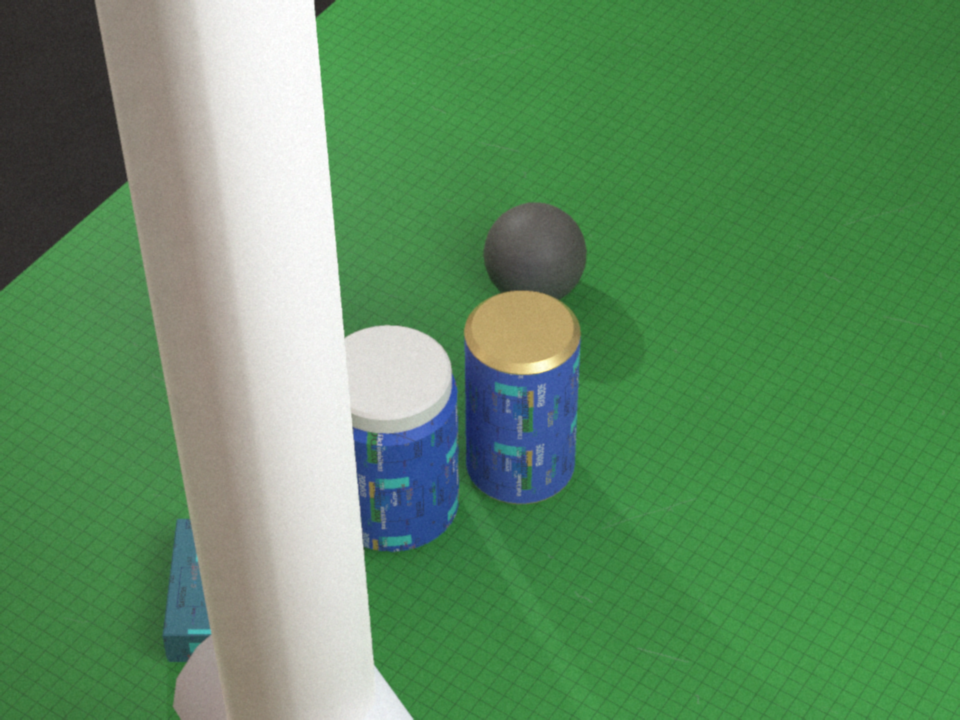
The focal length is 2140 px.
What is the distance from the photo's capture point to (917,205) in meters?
1.461

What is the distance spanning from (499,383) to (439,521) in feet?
0.325

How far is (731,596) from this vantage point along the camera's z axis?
1.233 metres

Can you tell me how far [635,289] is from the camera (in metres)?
1.406

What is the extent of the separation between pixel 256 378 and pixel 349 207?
715mm

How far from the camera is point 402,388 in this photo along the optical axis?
3.881 feet

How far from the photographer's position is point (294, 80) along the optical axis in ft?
2.211

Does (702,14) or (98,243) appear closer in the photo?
(98,243)

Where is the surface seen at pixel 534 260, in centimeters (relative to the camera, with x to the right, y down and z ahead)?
(3.4, -6.3, 134.8)

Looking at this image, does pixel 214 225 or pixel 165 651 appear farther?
pixel 165 651

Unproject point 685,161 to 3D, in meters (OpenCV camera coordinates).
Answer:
(0.144, -0.139, 1.493)

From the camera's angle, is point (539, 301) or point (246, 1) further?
point (539, 301)

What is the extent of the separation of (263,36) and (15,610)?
0.655 m

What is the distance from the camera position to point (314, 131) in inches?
27.60

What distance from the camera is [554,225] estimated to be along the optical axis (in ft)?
4.445

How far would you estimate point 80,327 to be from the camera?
1.383 meters

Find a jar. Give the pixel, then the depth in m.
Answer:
(403, 436), 1.181 m

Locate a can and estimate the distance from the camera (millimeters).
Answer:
(521, 396), 1206 millimeters

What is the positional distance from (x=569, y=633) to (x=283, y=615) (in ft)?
1.258
